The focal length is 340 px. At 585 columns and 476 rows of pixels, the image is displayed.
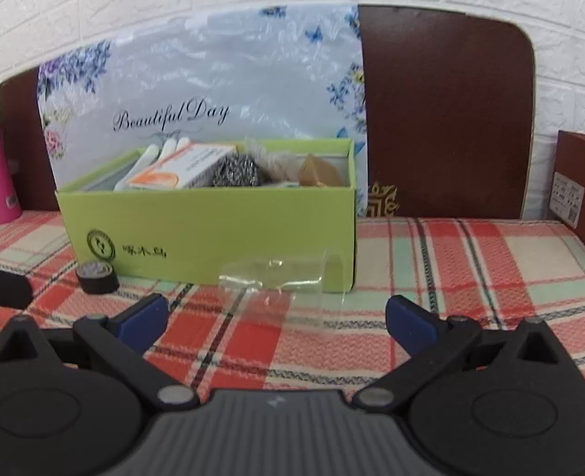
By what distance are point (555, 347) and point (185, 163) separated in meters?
0.321

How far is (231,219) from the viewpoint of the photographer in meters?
0.247

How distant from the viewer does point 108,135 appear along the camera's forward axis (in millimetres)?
410

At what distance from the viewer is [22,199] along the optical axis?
0.503 m

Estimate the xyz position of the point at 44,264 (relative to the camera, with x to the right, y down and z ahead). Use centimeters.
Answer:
(-28.6, 3.6, 31.9)

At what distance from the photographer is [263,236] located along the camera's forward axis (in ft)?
0.819

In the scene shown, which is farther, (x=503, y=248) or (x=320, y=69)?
(x=320, y=69)

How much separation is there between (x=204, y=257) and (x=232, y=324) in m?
0.060

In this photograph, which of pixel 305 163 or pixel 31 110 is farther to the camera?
pixel 31 110

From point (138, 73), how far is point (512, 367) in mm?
456

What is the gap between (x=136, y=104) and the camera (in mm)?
383

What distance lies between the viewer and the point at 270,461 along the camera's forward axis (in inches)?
1.71

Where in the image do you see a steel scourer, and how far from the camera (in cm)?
[236,173], 28.5 cm

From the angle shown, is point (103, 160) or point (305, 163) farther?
point (103, 160)

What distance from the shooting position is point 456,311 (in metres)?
0.239

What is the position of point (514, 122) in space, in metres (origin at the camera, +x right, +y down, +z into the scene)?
(0.261, -0.128, 0.319)

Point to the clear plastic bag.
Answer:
(275, 279)

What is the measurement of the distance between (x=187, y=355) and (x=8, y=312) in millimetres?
208

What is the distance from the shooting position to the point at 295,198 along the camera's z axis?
0.757 feet
